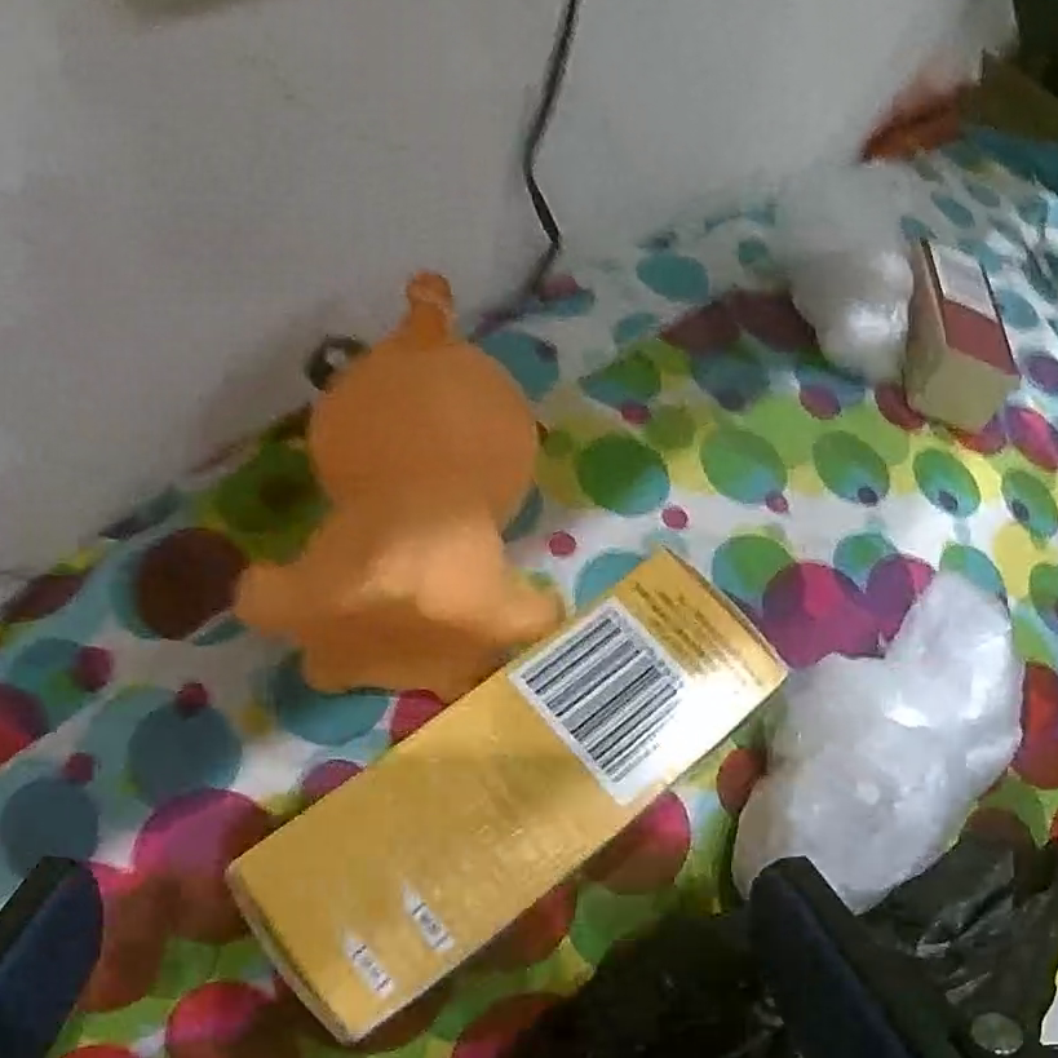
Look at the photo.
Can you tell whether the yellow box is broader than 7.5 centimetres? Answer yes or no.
no
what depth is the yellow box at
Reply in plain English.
It's 10.9 centimetres away.
